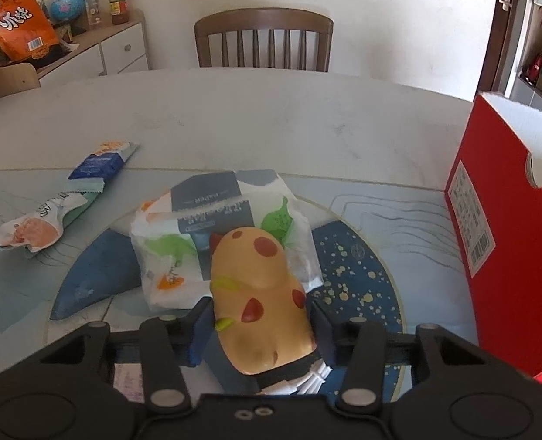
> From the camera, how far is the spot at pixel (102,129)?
~37.5 centimetres.
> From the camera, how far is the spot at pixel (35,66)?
~57.2 centimetres.
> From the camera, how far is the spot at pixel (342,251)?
~23.5 centimetres.
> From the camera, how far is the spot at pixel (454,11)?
~82.4 centimetres.
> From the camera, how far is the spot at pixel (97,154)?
~29.9 centimetres.
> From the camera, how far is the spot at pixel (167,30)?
~101.7 centimetres.
